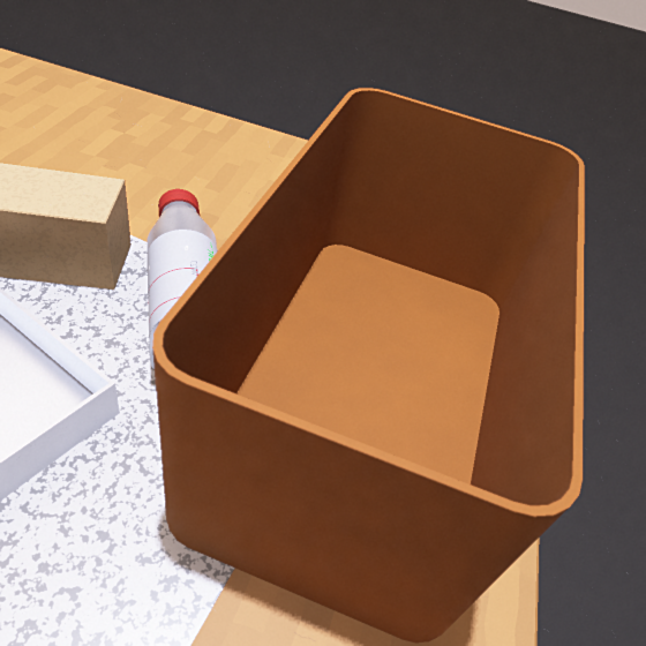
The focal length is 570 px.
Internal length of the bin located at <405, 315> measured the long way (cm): 27 cm
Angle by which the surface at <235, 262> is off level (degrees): 90°
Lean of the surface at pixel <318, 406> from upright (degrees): 90°
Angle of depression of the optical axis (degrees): 45°
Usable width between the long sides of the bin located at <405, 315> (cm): 15 cm
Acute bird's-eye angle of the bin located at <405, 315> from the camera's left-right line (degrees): 71°
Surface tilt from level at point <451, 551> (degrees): 90°
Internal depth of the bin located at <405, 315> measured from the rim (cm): 13 cm
